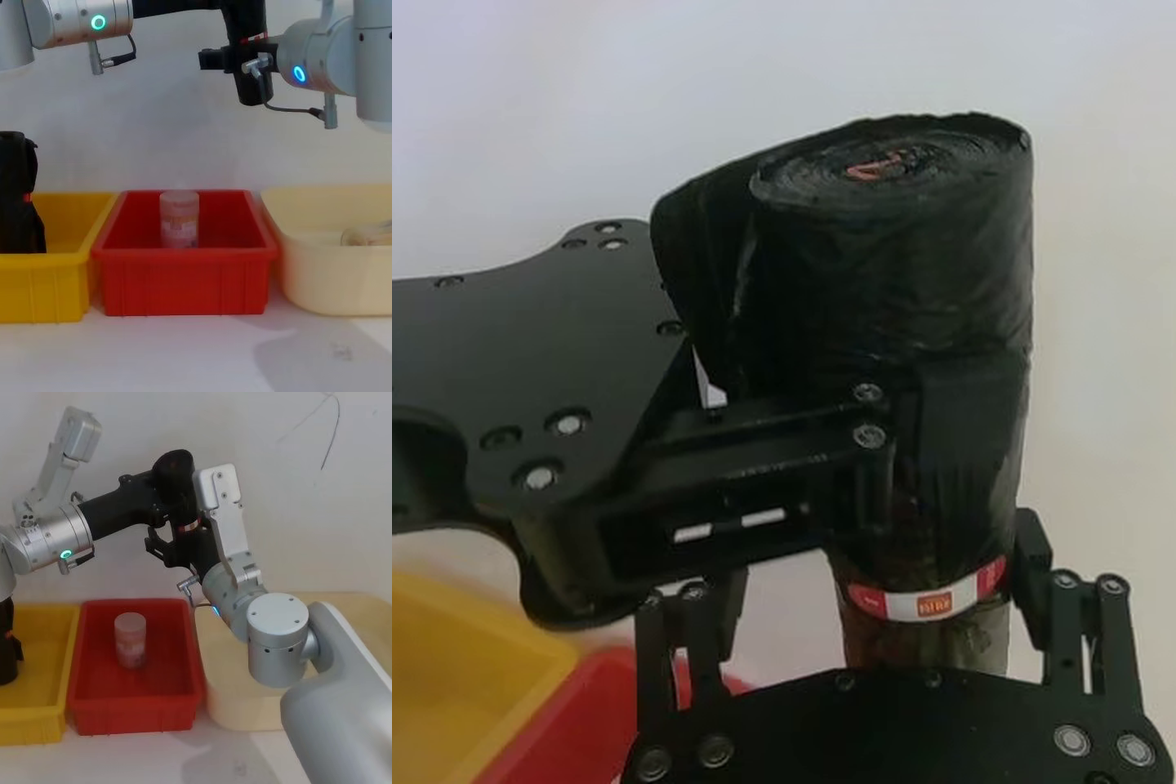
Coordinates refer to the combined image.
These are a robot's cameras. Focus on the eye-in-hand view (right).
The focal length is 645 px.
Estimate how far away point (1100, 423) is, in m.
0.241
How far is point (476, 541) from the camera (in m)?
0.371
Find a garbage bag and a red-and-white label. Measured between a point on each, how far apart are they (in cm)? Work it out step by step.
Garbage bag: at (894, 327), depth ≈ 9.4 cm
Red-and-white label: at (925, 602), depth ≈ 13.5 cm
Difference in the image plane ≈ 5.4 cm
Depth difference = 13.5 − 9.4 = 4.1 cm
Straight-line distance = √(difference in the image plane² + depth difference²) = √(5.4² + 4.1²) = 6.8 cm
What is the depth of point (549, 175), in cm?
27.4
